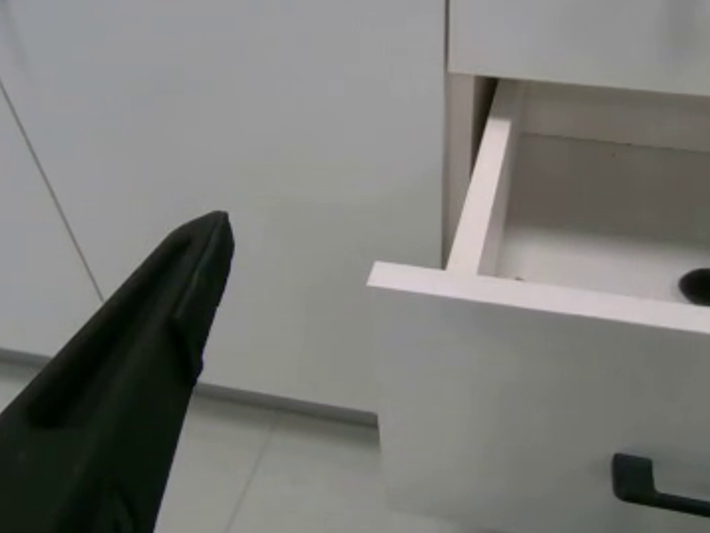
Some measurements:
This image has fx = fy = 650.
Operator: If you measured from the camera, would the spot at pixel <428, 2> or the spot at pixel <535, 124> be closer?
1) the spot at pixel <535, 124> 2) the spot at pixel <428, 2>
Robot: 2) the spot at pixel <428, 2>
Operator: Need to know if the spot at pixel <619, 518> is further from the camera than the spot at pixel <492, 356>.
1) No 2) Yes
Robot: 2) Yes
Operator: The spot at pixel <603, 130> vs the spot at pixel <426, 26>: is the first one nearer the camera?
1) No 2) Yes
Robot: 1) No
Operator: distance from camera to the spot at pixel <410, 392>?
1) 32.9 centimeters 2) 20.5 centimeters
Robot: 1) 32.9 centimeters
Operator: Can you estimate how far the spot at pixel <619, 518> is from the spot at pixel <410, 392>?
1) 25.7 centimeters 2) 15.1 centimeters
Robot: 2) 15.1 centimeters
Operator: What is the distance between the spot at pixel <492, 356> and the spot at pixel <426, 26>, measured point to point?
1) 24.9 centimeters 2) 50.4 centimeters 3) 101.8 centimeters
Robot: 1) 24.9 centimeters
